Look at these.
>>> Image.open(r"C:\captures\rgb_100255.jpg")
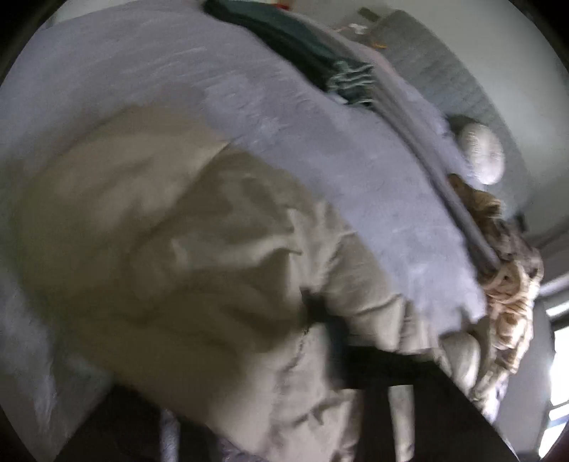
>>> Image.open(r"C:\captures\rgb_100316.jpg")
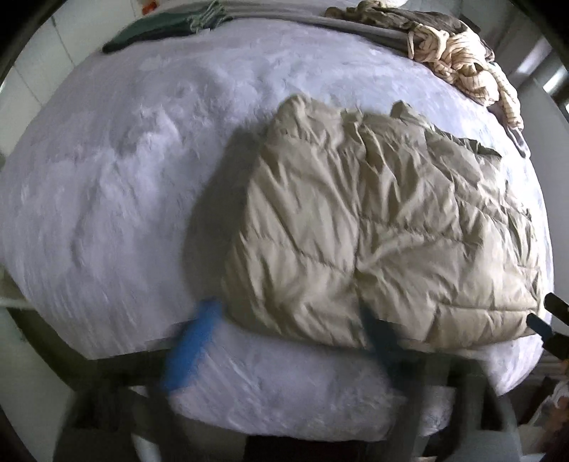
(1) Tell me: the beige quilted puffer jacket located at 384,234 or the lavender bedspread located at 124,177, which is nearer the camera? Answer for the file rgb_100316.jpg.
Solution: the beige quilted puffer jacket
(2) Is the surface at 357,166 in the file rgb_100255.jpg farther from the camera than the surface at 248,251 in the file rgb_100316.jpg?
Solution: yes
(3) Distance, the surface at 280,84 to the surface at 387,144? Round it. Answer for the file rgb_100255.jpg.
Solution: about 22 cm
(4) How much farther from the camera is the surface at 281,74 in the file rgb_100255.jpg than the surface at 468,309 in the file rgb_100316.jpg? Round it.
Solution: 7 cm
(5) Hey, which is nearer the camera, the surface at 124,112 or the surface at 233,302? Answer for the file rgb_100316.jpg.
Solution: the surface at 233,302
